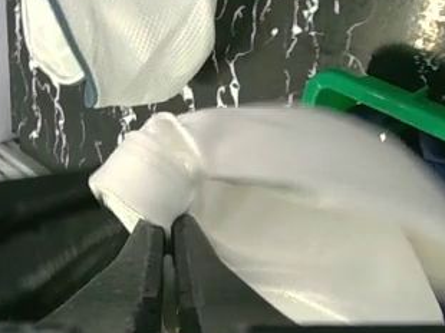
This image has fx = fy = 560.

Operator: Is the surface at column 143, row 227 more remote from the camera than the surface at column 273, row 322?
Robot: yes
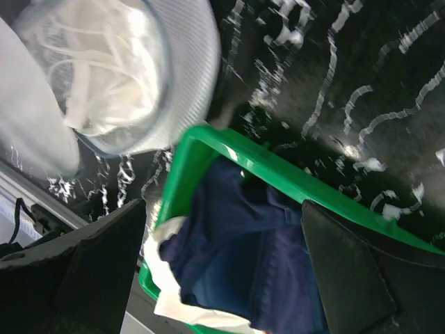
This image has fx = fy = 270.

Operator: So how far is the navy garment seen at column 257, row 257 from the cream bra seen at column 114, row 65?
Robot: 9.2 inches
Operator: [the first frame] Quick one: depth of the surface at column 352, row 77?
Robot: 14.6 inches
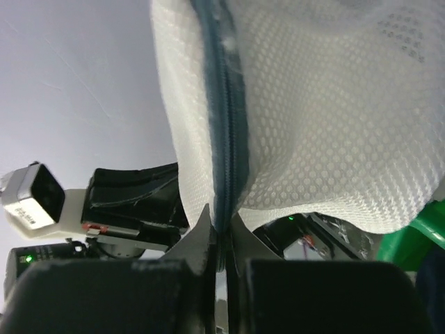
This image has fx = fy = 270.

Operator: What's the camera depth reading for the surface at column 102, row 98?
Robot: 22.0 inches
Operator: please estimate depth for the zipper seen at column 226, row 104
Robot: 4.4 inches
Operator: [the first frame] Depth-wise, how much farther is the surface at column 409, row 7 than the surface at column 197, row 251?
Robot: 11.1 inches
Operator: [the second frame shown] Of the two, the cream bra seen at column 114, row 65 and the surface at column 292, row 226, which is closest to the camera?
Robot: the surface at column 292, row 226
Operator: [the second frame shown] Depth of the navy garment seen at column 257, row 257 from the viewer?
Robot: 9.8 inches
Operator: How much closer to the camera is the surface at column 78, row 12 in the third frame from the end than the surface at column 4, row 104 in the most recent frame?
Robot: 2.5 inches
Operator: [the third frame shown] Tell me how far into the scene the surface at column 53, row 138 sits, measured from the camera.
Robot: 22.0 inches
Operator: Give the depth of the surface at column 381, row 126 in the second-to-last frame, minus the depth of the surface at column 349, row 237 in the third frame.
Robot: -7.8 inches
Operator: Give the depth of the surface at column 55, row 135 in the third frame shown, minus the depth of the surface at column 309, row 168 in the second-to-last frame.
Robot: 11.7 inches
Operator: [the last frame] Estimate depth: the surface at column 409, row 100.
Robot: 5.5 inches
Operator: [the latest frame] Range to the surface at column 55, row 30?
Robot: 18.1 inches
